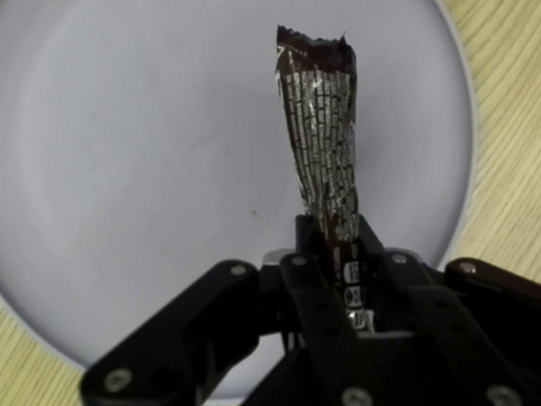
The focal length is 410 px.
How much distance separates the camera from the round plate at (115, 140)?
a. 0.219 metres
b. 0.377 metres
a
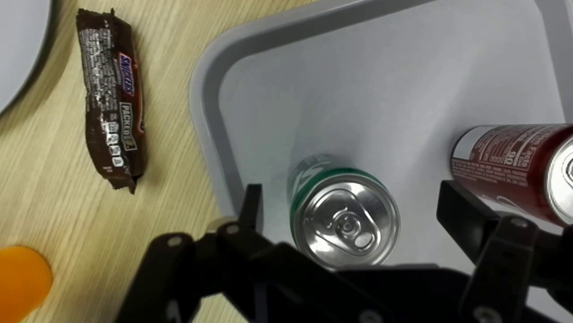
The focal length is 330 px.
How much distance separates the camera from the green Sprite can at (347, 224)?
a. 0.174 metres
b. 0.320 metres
a
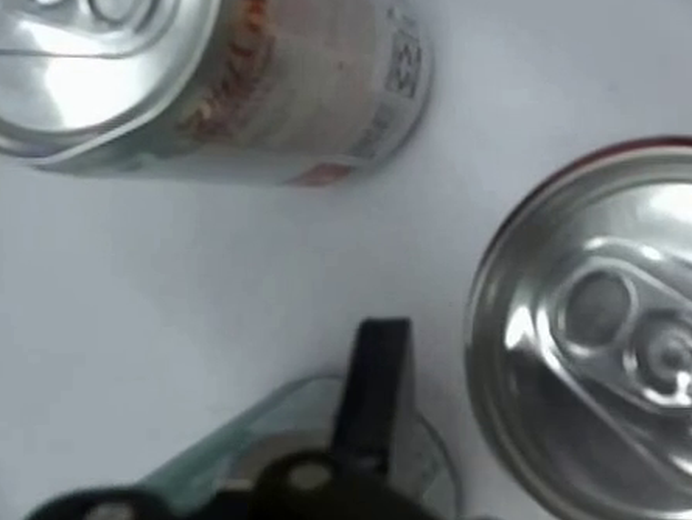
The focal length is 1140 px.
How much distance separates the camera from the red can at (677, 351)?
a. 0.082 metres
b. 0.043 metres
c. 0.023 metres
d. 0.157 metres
d
